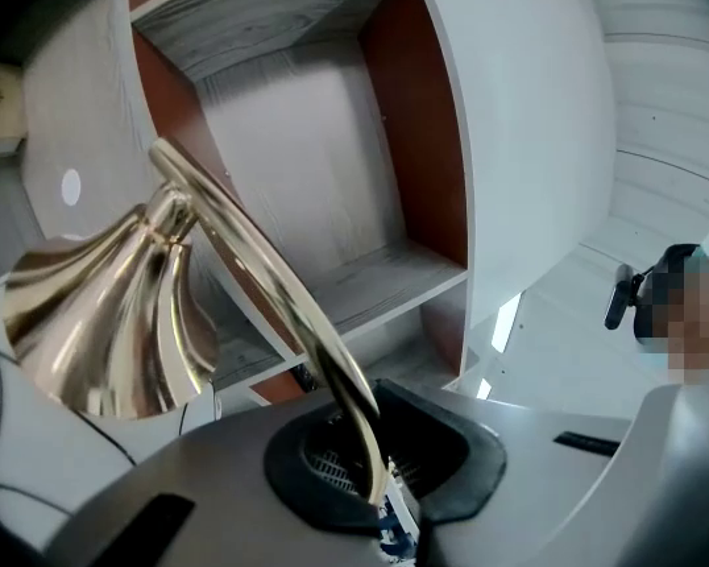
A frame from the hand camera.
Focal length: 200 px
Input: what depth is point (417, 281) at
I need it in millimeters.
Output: 218
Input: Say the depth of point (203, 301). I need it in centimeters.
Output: 25.5
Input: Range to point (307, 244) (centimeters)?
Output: 27.3
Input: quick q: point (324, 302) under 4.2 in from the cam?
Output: Nope
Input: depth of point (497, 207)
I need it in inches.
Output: 14.0
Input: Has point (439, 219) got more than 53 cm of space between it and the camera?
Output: Nope
